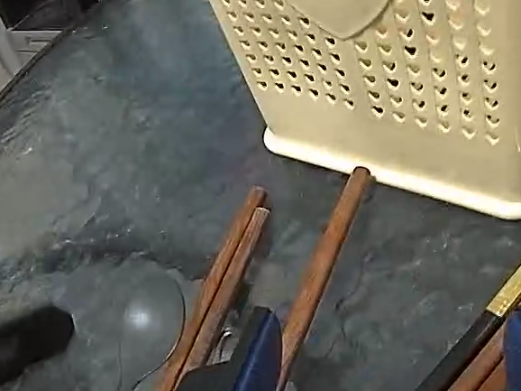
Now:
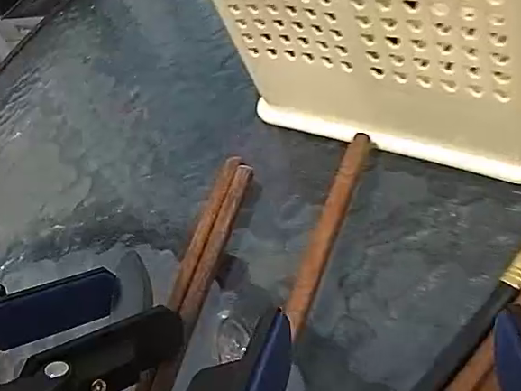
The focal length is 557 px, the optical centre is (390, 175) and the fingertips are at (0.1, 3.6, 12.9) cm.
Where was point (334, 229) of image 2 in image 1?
[332, 255]
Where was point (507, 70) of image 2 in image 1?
[497, 114]
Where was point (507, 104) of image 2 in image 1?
[497, 145]
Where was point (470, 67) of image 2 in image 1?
[463, 110]
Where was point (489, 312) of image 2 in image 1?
[475, 337]
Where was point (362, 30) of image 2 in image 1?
[365, 71]
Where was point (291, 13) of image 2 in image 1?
[299, 51]
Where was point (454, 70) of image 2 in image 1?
[449, 112]
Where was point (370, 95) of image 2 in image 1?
[370, 131]
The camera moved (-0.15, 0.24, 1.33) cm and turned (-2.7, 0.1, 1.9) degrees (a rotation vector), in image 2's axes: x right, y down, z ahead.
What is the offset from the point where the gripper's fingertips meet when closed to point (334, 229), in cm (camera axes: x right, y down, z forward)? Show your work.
Same point in image 1: (332, 255)
Lens distortion: small
Without the rotation = (332, 255) rotated by (2.7, -0.1, -1.9) degrees = (334, 230)
Shift in y = 230 - 229 = 1 px, too small to triangulate
Depth ≈ 18.8 cm
Right of the camera = (x - centre x) * depth / focal length = (334 - 390) * 18.8 / 557 = -1.9 cm
Down from the camera = (y - centre y) * depth / focal length = (229 - 175) * 18.8 / 557 = 1.8 cm
Offset = (right, down, depth) - fingertips = (-1.9, 1.8, 18.8) - (0.1, 3.6, 12.9) = (-2.0, -1.8, 5.9) cm
Is that point where the fingertips would close? no
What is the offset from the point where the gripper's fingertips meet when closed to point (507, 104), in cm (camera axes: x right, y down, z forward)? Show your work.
Same point in image 1: (497, 145)
Lens distortion: too large to triangulate
Depth ≈ 17.3 cm
Right of the camera = (x - centre x) * depth / focal length = (507 - 390) * 17.3 / 557 = 3.6 cm
Down from the camera = (y - centre y) * depth / focal length = (104 - 175) * 17.3 / 557 = -2.2 cm
Offset = (right, down, depth) - fingertips = (3.6, -2.2, 17.3) - (0.1, 3.6, 12.9) = (3.5, -5.8, 4.4) cm
Is that point where the fingertips would close? no
